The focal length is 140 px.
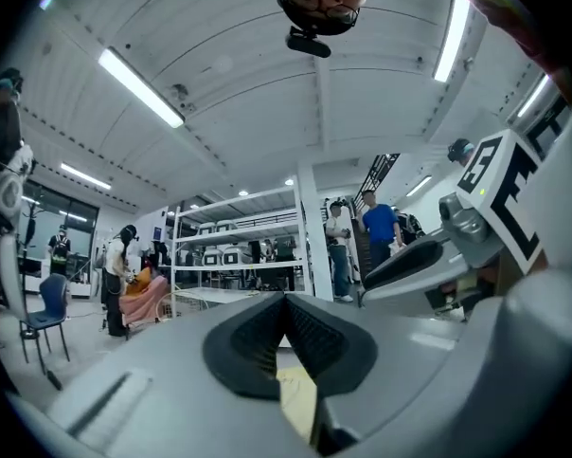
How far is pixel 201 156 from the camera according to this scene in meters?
1.940

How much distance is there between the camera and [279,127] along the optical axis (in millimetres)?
1838

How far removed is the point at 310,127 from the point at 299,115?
0.944 feet

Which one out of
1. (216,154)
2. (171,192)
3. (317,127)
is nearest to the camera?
(317,127)

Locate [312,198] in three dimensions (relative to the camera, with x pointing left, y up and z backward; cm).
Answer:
(-38.8, 45.0, -206.6)

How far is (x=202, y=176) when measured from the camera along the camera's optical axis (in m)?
2.668

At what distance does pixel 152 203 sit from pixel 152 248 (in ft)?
5.306

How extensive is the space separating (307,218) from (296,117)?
4.822ft

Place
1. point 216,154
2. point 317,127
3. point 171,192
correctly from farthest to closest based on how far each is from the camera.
1. point 171,192
2. point 216,154
3. point 317,127

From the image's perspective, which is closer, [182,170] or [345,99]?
[345,99]

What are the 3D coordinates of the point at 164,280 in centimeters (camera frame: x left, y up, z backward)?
(179.1, -78.1, -165.4)

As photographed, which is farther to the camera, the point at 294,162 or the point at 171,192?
the point at 171,192

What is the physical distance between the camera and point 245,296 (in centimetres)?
169.6

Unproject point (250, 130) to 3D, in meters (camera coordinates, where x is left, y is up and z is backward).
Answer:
(0.525, 1.472, -1.817)

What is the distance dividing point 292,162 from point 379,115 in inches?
64.15

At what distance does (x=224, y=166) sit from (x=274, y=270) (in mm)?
2172

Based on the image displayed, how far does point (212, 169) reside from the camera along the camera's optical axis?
7.440 ft

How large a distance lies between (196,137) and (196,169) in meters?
0.834

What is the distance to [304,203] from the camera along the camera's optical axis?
2.062 metres

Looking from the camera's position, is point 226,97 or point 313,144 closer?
point 226,97

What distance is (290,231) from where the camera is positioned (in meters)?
1.930

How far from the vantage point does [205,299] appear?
1522 millimetres

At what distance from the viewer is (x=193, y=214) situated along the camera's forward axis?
6.663ft
